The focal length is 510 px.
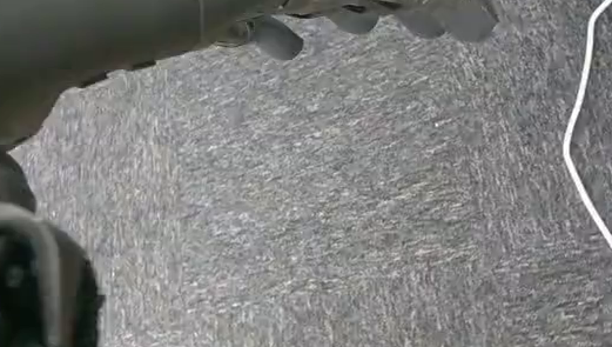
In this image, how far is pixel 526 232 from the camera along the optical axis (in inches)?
21.03

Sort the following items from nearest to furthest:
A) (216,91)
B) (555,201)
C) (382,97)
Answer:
(555,201), (382,97), (216,91)

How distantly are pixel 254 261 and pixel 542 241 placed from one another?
0.388 meters

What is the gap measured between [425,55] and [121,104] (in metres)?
0.568

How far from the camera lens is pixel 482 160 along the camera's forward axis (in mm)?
583

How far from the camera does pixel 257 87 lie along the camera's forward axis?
797mm

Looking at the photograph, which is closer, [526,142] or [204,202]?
[526,142]

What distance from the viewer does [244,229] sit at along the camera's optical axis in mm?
744

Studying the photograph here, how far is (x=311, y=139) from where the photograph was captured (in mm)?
721

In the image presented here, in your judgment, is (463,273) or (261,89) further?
(261,89)

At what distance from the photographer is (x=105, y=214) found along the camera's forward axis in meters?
0.905

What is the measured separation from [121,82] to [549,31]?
0.737 meters

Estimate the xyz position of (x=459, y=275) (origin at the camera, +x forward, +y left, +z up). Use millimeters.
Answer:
(564, -179, -119)

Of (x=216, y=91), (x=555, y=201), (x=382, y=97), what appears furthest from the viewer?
(x=216, y=91)

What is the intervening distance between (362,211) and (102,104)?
57.8 cm

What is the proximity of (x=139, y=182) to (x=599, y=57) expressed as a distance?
2.347ft

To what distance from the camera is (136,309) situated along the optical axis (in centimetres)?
81.5

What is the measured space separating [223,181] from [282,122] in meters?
0.129

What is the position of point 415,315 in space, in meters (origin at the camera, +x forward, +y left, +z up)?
(0.582, -0.130, -0.169)

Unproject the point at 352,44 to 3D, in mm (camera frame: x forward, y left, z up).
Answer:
(724, -69, 185)

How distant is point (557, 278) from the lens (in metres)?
0.505

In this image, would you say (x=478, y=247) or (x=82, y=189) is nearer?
(x=478, y=247)

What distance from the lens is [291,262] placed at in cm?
68.9
